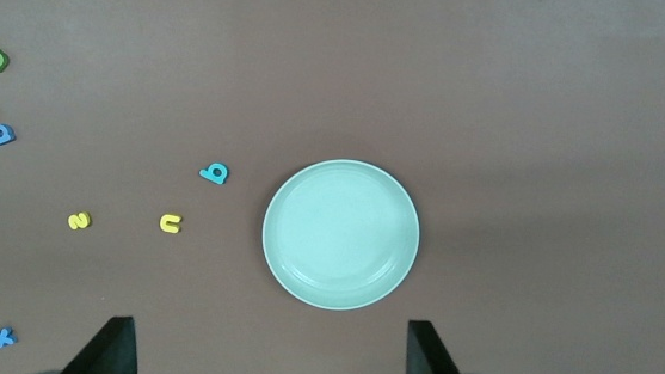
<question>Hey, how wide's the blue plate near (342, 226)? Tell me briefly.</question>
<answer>It measures about 197 mm.</answer>
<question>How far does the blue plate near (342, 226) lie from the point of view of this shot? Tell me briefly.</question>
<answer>I'd estimate 603 mm.</answer>
